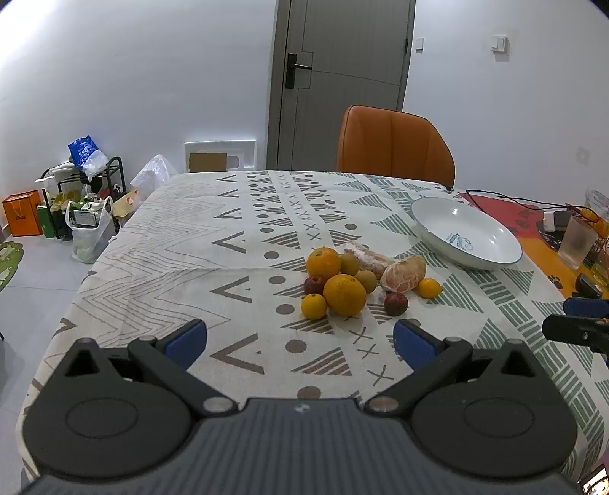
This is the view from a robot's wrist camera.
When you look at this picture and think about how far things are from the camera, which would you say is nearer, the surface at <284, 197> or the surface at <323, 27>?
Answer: The surface at <284, 197> is closer to the camera.
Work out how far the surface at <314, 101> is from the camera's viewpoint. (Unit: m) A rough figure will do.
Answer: 1.6m from the camera.
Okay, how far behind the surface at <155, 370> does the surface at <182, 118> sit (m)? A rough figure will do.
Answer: Around 1.4m, I think.
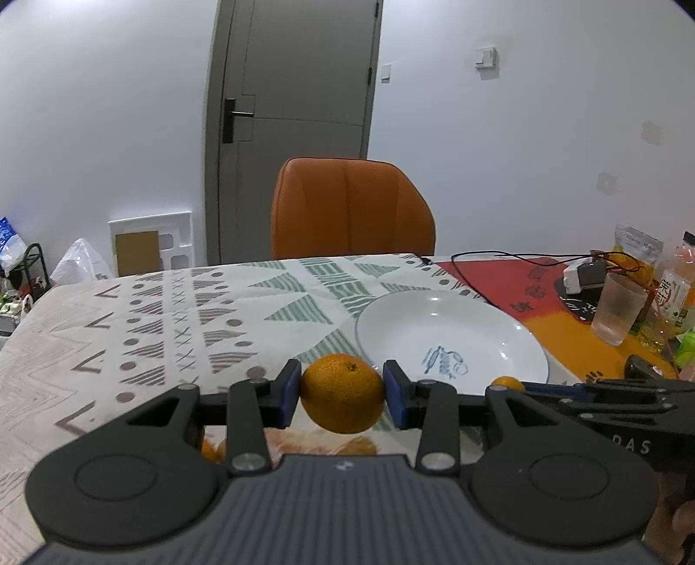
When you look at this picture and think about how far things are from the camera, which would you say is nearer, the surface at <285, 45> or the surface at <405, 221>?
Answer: The surface at <405, 221> is closer to the camera.
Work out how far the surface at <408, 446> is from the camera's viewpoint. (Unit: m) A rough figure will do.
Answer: 0.2m from the camera.
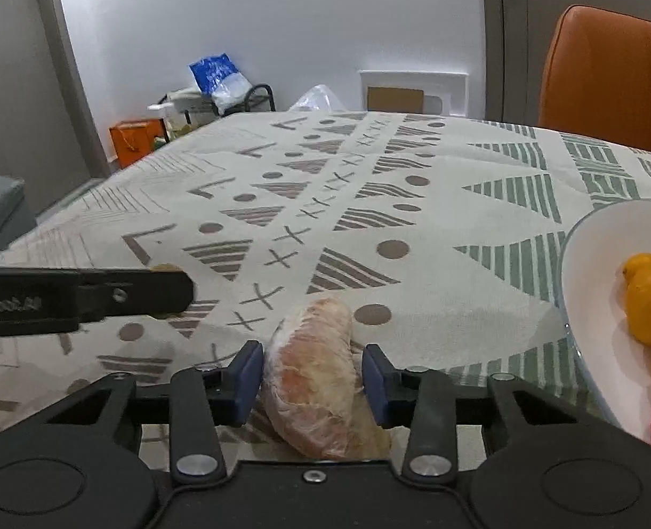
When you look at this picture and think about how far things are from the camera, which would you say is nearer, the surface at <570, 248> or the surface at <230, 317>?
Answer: The surface at <570, 248> is closer to the camera.
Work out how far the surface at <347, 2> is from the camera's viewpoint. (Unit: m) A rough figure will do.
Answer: 1.4m from the camera.
